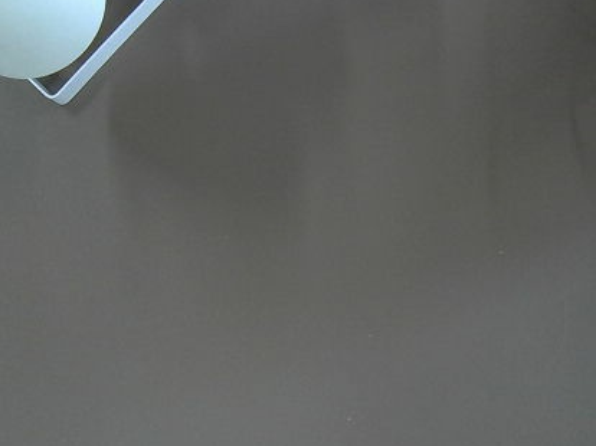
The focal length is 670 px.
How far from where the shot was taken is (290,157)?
39.2 cm

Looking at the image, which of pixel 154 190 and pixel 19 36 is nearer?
pixel 19 36

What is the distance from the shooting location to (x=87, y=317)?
0.395 metres

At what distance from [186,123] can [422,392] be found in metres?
0.207

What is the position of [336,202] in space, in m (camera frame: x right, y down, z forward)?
(0.022, -0.012, 0.386)

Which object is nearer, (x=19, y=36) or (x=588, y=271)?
(x=19, y=36)

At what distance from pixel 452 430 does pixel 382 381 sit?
4.7cm

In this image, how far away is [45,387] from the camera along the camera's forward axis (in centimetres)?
39.3

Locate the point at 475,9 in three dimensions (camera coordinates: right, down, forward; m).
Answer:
(0.104, -0.125, 0.388)

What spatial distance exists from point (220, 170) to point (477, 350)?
0.587ft

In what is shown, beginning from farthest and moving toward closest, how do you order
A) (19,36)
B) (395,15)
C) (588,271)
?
(395,15), (588,271), (19,36)

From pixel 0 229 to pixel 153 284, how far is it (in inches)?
3.88

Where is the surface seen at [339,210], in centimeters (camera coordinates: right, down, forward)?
(2.4, -0.7, 38.5)

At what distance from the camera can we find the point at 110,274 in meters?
0.396

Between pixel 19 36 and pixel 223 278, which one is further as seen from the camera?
pixel 223 278

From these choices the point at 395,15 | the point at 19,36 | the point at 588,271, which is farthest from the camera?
the point at 395,15

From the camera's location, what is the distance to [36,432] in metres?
0.391

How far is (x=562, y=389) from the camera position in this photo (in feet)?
1.188

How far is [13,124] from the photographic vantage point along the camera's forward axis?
411mm

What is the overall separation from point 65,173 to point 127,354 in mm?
114

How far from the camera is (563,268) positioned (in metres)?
0.368

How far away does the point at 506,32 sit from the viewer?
0.385m

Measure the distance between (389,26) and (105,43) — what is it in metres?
0.168
